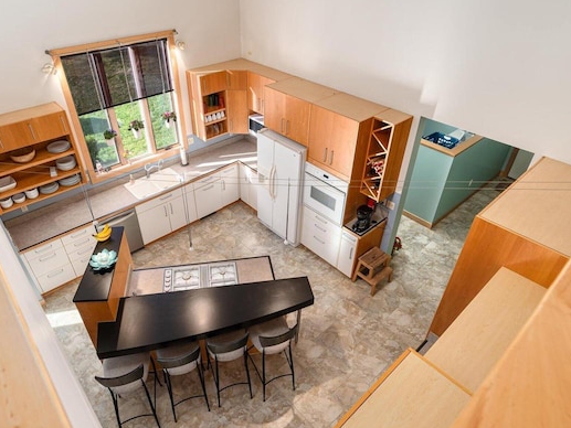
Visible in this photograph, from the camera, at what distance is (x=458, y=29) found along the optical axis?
3.59 metres

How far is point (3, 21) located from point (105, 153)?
1942 millimetres

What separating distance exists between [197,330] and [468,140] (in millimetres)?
4839

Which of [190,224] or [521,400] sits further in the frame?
[190,224]

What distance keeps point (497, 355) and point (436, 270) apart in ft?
10.3

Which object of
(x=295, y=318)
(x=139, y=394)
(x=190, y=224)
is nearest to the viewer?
(x=139, y=394)

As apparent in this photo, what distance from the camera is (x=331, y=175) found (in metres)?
4.75

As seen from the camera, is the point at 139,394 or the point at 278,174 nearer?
the point at 139,394

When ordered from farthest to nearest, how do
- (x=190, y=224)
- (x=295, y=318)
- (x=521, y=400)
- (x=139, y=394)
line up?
1. (x=190, y=224)
2. (x=295, y=318)
3. (x=139, y=394)
4. (x=521, y=400)

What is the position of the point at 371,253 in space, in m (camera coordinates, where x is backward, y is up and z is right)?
(-5.13, -0.52, 1.15)

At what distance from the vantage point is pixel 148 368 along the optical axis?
3.52 meters

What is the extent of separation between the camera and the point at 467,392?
215 centimetres

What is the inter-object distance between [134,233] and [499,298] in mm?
4547

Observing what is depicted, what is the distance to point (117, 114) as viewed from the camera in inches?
199

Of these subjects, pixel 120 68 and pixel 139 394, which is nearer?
pixel 139 394

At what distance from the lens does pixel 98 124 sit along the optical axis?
4.96 m

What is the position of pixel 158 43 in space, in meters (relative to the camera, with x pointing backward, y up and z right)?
(-4.99, 2.35, -1.76)

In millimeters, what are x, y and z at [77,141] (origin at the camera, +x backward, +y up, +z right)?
(-4761, 961, -2761)

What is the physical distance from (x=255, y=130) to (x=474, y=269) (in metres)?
3.82

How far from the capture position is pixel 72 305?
4.78m

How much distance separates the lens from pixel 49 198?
476 cm

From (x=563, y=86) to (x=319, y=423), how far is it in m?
3.78

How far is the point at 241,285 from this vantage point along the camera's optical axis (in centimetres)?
396
